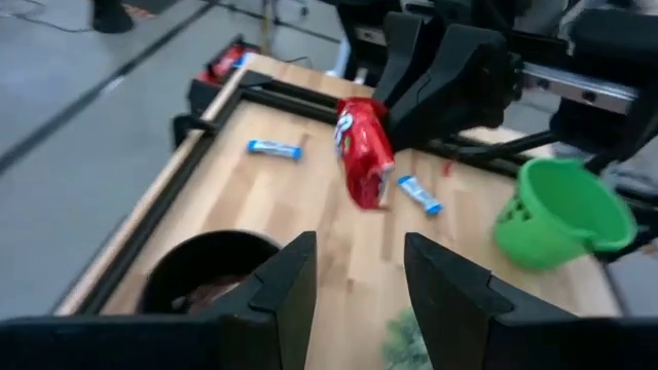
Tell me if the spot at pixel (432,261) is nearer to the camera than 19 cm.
Yes
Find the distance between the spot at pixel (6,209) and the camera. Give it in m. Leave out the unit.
1.270
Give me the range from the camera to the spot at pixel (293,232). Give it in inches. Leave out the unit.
19.6
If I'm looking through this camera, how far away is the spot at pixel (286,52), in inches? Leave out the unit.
99.6
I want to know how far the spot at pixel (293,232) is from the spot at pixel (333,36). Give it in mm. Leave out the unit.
2749
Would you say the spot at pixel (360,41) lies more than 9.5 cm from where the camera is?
Yes
